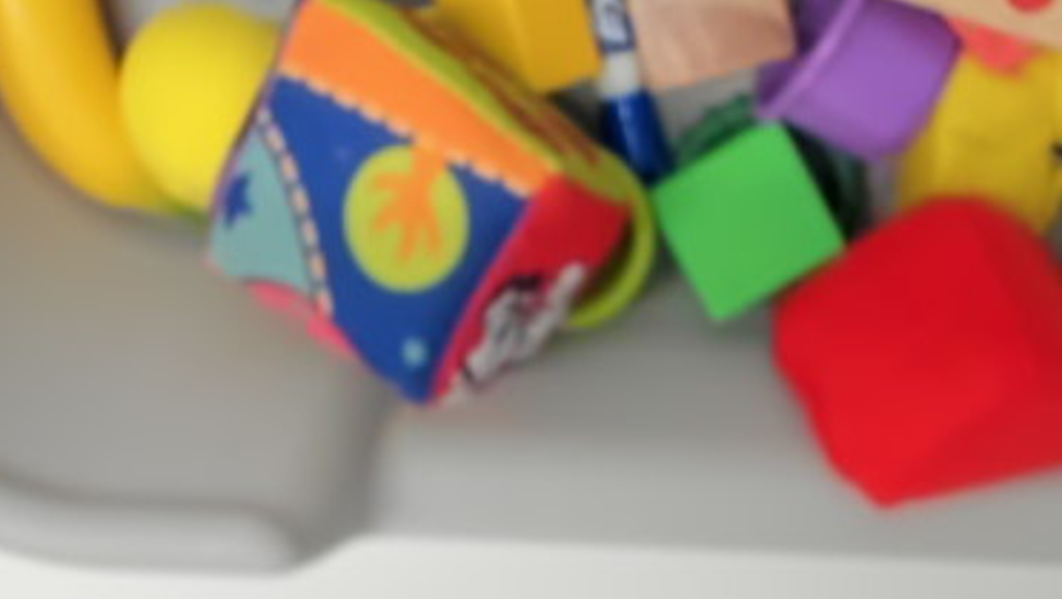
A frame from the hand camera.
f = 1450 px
Scanning the photo from top to bottom, do you reach the small green cube located at (745, 216) after the yellow ball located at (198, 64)?
[A] no
[B] yes

B

If this picture were rotated 90 degrees clockwise, which of the small green cube located at (745, 216) or the yellow ball would be further left?
[A] the yellow ball
[B] the small green cube

B

Which way in the image should the small green cube located at (745, 216) be dragged so it ends up nearer the yellow ball, right or left?
[A] right
[B] left

B

Counting objects from the left edge of the photo, would the small green cube located at (745, 216) be counted before the yellow ball?
[A] yes
[B] no

B

